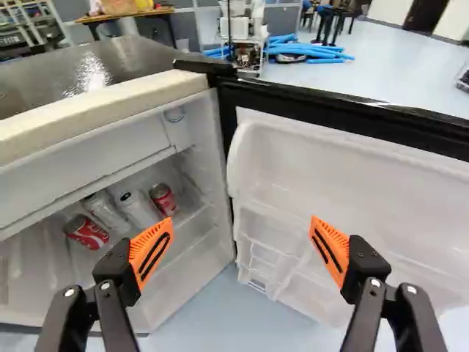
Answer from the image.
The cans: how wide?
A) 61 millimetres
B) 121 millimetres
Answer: A
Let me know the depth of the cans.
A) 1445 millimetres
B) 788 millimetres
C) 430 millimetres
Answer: C
